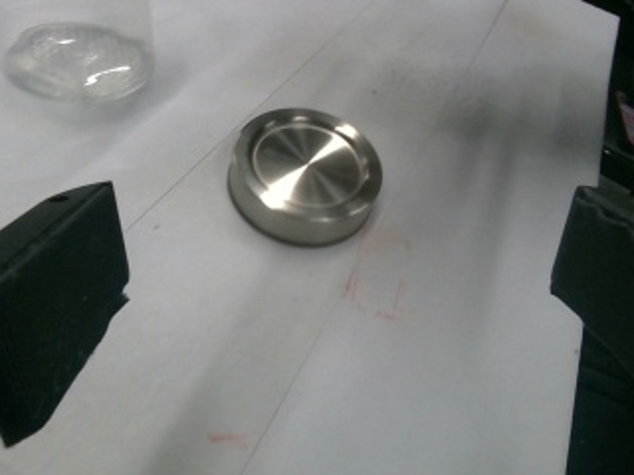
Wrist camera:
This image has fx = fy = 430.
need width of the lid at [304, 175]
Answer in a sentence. To fit around the lid at [304, 175], the fingers should spread 6.9 centimeters.
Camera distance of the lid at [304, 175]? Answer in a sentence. In this image, the depth of the lid at [304, 175] is roughly 19.8 centimeters.
